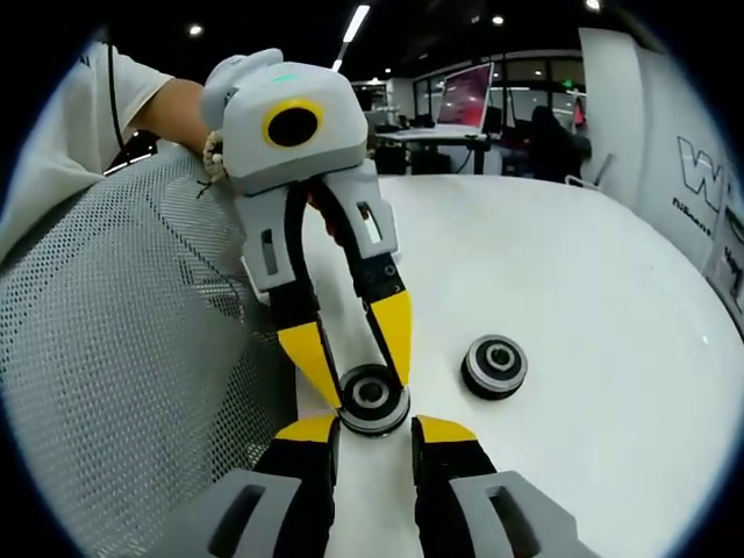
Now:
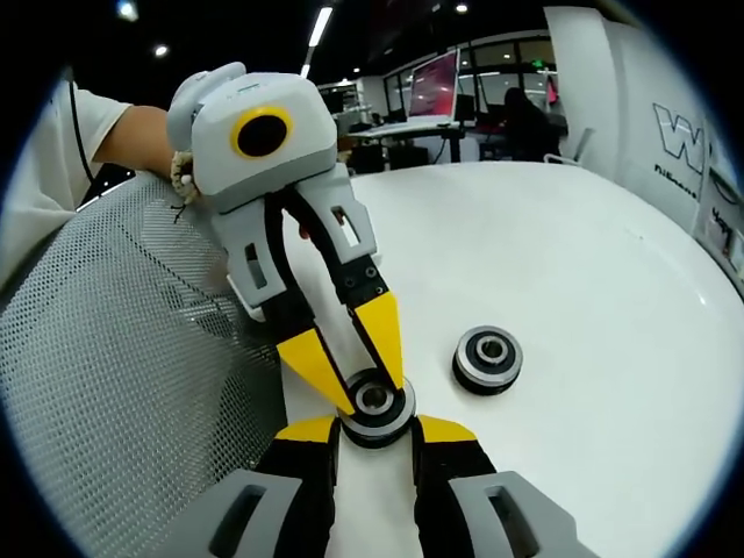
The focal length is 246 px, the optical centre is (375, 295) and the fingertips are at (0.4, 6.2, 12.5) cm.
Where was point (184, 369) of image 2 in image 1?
[193, 344]
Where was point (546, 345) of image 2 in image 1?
[550, 359]
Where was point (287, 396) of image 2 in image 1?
[296, 382]
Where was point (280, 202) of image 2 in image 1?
[306, 192]
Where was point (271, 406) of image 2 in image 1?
[278, 390]
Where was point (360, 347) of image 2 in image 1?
[370, 341]
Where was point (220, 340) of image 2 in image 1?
[230, 320]
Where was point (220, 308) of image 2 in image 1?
[234, 289]
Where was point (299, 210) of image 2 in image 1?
[324, 202]
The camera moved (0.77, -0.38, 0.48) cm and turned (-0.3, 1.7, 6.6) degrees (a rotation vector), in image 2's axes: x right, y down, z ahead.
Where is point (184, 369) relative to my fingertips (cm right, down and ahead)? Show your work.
Match in image 1: (193, 344)
Lens distortion: too large to triangulate
Estimated depth ≈ 13.1 cm
Right of the camera ≈ -13.6 cm
Down from the camera ≈ 5.2 cm
From the fingertips = (right, down, depth) - fingertips = (-13.6, 5.2, 13.1) - (0.4, 6.2, 12.5) = (-14.0, -1.0, 0.6) cm
Is that point where the fingertips would close? no
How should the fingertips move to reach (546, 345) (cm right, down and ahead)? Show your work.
Match in image 1: (550, 359)
Lens distortion: too large to triangulate
Estimated depth ≈ 14.4 cm
Right of the camera ≈ 12.4 cm
Down from the camera ≈ 3.6 cm
From the fingertips = (right, down, depth) - fingertips = (12.4, 3.6, 14.4) - (0.4, 6.2, 12.5) = (12.0, -2.6, 1.9) cm
Is that point where the fingertips would close? no
